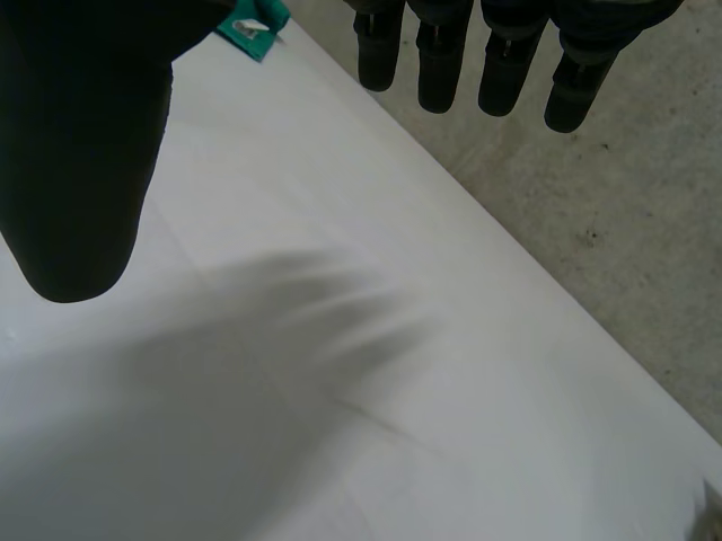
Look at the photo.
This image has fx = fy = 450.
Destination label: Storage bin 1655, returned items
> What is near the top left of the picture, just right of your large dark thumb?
It is a green item, possibly cloth, with a pale patch on it.
> Where along the depth axis is the table seen at (339, 396), counting from the camera? I need it in cm. Just the number.
19.4
> From the camera, how far is the green cloth seen at (243, 35)? I need it in cm. Just the number.
47.5
> What's the length of the vector from pixel (480, 160) to pixel (295, 372)? I need it in cm. Just the number.
56.5
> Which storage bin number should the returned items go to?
The returned items should go to storage bin 1655.
> If I drew a straight line from the green cloth seen at (243, 35) to the table seen at (339, 396), how long would it be? I need it in cm. Just the number.
43.1
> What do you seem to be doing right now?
Reaching over a tabletop
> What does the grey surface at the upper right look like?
Mottled, with small dark specks
